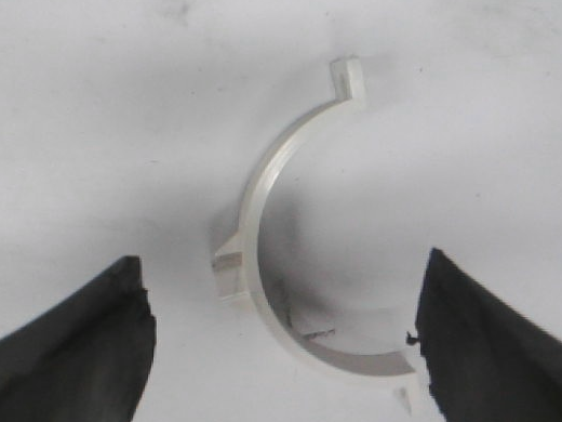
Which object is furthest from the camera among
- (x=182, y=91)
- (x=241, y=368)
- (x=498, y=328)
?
(x=241, y=368)

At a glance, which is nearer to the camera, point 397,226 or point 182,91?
point 182,91

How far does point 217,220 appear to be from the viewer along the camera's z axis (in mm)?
217

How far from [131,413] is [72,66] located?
5.36 inches

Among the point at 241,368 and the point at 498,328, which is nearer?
the point at 498,328

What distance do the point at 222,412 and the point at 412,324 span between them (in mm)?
90

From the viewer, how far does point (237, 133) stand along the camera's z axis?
213mm

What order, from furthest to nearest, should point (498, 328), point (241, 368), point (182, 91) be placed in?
point (241, 368) > point (182, 91) > point (498, 328)

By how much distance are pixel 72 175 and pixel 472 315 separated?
6.34 inches

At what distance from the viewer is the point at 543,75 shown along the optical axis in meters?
0.230

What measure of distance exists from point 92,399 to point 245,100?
0.140m

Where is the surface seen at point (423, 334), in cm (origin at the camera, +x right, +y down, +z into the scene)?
(3.3, 2.9, 12.7)

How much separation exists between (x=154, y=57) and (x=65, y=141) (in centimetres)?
4.6

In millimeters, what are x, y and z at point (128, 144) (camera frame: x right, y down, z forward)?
(-60, -26, 207)

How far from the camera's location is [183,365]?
0.737 feet

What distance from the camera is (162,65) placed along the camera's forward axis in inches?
8.03

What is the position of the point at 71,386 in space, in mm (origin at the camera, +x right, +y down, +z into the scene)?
(-33, 28, 88)

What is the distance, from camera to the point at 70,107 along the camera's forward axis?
0.661 ft

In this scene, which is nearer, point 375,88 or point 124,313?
point 124,313

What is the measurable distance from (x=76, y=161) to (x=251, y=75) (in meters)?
0.075

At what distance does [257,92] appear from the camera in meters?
0.211

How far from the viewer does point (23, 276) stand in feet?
0.686

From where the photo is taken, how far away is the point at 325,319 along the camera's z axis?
0.759ft
